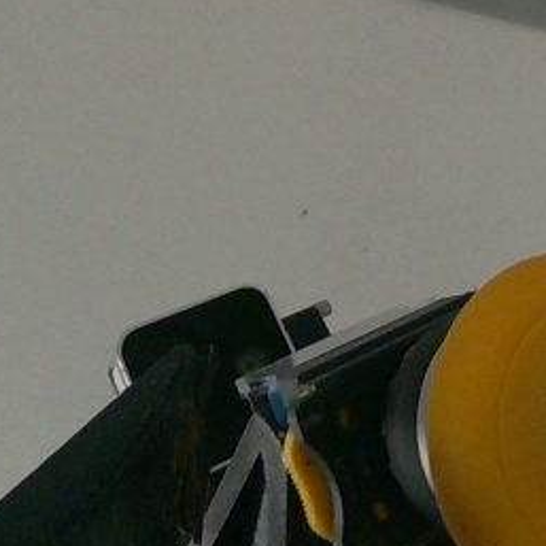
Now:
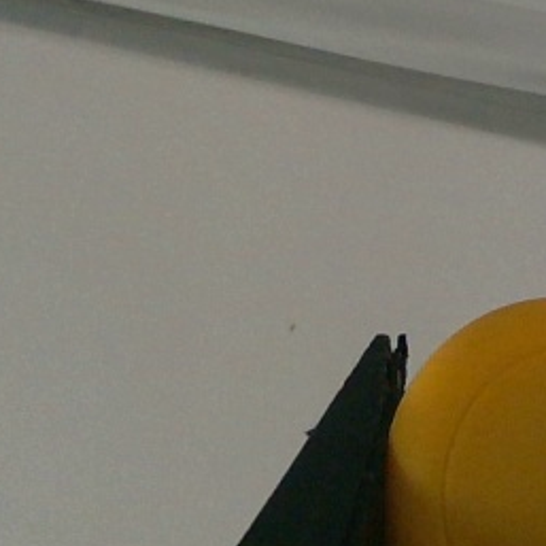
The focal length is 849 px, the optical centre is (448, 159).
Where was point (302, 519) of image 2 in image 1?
on the gripper
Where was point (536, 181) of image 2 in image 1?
out of view
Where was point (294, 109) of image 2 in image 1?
out of view
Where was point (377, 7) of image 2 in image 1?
out of view
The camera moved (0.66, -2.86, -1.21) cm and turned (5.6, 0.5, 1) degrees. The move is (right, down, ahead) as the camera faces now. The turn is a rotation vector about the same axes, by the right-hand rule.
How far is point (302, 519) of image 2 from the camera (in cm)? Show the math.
Same point in image 1: it moves with the camera, so can't triangulate
Estimated depth: about 7.0 cm
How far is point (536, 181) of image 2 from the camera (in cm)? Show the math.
Same point in image 1: out of view, so can't triangulate
Estimated depth: about 88.6 cm
